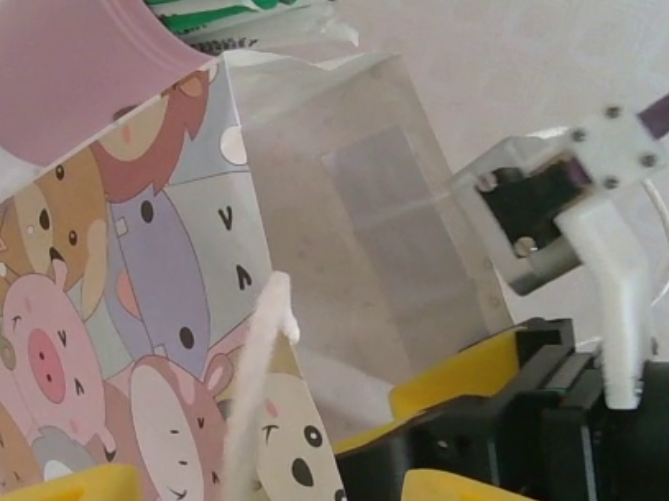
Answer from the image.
- Quick one: the spot at pixel [640, 56] nearer the lens than the spot at pixel [485, 206]? Reply YES or NO.
- NO.
- Quick one: the spot at pixel [173, 156] nearer the lens than the spot at pixel [142, 9]? Reply YES or NO.
- YES.
- Quick one: the spot at pixel [222, 418] nearer the lens than the spot at pixel [656, 234]? Reply YES or NO.
- YES.
- how far is the spot at pixel [222, 418] from the spot at pixel [142, 9] in real life
Answer in cm. A rough figure will do.
- 23 centimeters.
- What distance separates the spot at pixel [221, 248] from the camera? Answer in cm. A rough figure will do.
- 16 centimeters.
- Please determine how far apart the spot at pixel [173, 156] and the spot at pixel [221, 248] are. Answer in cm. A rough figure will do.
- 3 centimeters.
